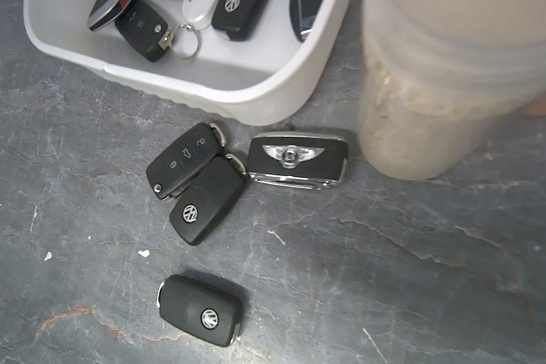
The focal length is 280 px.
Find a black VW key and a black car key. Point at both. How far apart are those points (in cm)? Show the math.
Black VW key: pixel (210, 198), depth ≈ 20.1 cm
Black car key: pixel (188, 155), depth ≈ 21.0 cm
Offset in the image plane ≈ 3.6 cm
Depth offset = 21.0 - 20.1 = 0.9 cm
Total distance = √(offset in the image plane² + depth offset²) = √(3.6² + 0.9²) = 3.7 cm
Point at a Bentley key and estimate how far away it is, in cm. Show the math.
Pixel: (295, 160)
Opposite edges: (248, 155), (346, 164)
Size in the image = √((346 - 248)² + (164 - 155)²) = 98 px
Actual size ≈ 6.6 cm
Distance from the camera = focal length × actual size / size in the image = 280 × 6.6 / 98 = 18.9 cm
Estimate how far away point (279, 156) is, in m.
0.18
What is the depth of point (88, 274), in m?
0.26
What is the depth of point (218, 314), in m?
0.19
